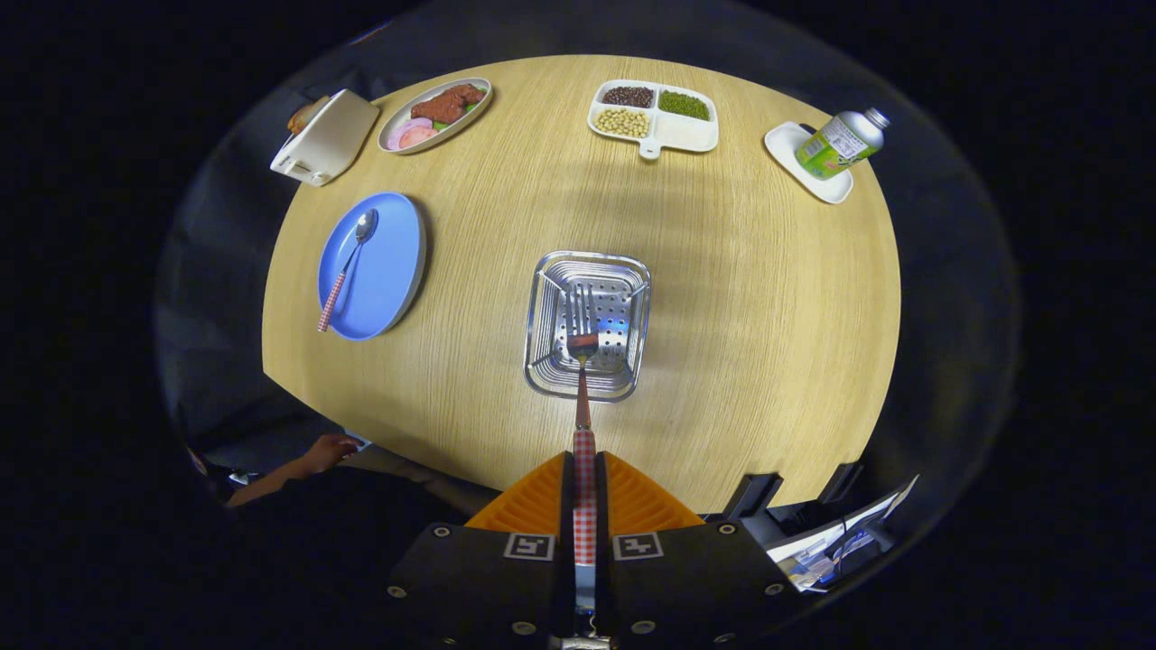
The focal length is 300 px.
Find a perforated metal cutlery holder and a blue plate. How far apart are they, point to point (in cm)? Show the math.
Perforated metal cutlery holder: at (552, 271), depth ≈ 26.4 cm
Blue plate: at (388, 271), depth ≈ 28.3 cm
Difference in the image plane ≈ 20.0 cm
Depth difference = 28.3 − 26.4 = 1.9 cm
Distance = √(difference in the image plane² + depth difference²) = √(20.0² + 1.9²) = 20.1 cm
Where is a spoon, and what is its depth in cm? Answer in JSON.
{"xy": [346, 266], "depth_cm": 28.2}
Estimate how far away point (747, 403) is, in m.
0.248
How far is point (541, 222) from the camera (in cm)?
27.0
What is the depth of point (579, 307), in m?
0.261
